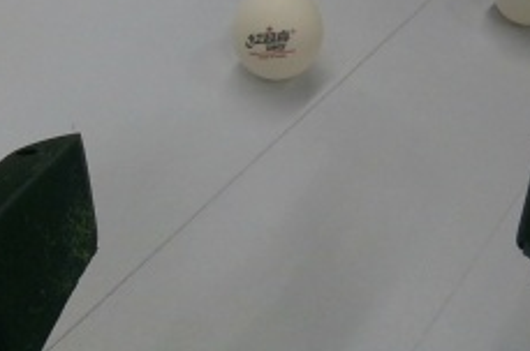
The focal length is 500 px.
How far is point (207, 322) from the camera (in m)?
0.167
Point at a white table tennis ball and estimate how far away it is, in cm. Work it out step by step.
Location: (276, 19)
Opposite edges: (234, 32), (322, 32)
Size in the image = 322 - 234 = 88 px
Actual size ≈ 3.7 cm
Distance from the camera = focal length · actual size / size in the image = 500 · 3.7 / 88 = 21.0 cm
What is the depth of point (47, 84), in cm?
22.0
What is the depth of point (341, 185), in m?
0.200
